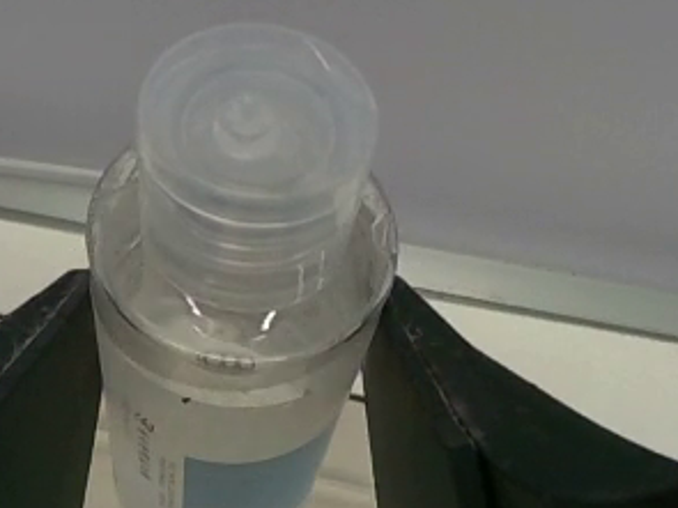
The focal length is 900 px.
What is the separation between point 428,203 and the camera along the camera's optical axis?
369 millimetres

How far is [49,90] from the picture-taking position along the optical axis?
34.0cm

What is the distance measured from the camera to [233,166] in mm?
86

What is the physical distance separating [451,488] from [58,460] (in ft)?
0.185

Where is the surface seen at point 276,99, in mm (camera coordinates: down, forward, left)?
(-16, 91, 6)

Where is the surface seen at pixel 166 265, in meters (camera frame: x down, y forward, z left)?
(0.001, 0.096, 0.019)

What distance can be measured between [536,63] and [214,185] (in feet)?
0.780

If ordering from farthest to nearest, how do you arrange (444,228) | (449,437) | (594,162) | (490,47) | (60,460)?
(444,228) > (594,162) > (490,47) > (60,460) > (449,437)

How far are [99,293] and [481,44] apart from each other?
221mm

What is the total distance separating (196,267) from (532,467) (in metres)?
0.039

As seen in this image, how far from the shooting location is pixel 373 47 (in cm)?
30.5

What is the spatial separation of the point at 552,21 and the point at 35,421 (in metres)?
0.232

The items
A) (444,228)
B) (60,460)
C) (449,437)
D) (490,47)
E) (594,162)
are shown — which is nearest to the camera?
(449,437)

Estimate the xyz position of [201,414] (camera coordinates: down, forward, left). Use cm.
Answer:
(1.9, 10.7, 1.6)

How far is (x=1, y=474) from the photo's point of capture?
9.0 centimetres

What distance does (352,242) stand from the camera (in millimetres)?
101

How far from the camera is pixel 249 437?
4.40 inches

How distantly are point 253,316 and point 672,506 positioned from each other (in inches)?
2.34

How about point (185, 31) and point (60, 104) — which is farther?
point (60, 104)

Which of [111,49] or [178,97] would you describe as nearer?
[178,97]

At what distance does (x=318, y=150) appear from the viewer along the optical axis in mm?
89

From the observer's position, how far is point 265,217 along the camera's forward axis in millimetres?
86
